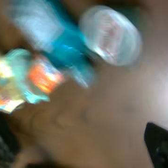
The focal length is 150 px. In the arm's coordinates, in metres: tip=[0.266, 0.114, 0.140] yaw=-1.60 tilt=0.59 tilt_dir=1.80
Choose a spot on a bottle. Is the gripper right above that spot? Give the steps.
Bottle: at (56, 37)
Going straight down, the gripper lands at: (125, 58)
Offset right in the image ≈ -0.099 m
Offset up in the image ≈ 0.017 m
Image right, in the arm's axes = (cos(yaw), sin(yaw)) = (cos(-1.60), sin(-1.60)) = (-0.029, -1.000)
Image up, in the arm's axes = (-sin(yaw), cos(yaw)) = (1.000, -0.029)
Move = offset right · image right + offset up · image up = -0.099 · (-0.029, -1.000) + 0.017 · (1.000, -0.029) = (0.020, 0.099) m
Target = tip + move = (0.266, 0.114) + (0.020, 0.099) = (0.286, 0.213) m
Distance to move = √(0.020² + 0.099²) = 0.101 m
Lined up (within 0.02 m)? 0.101 ≥ 0.02, so no
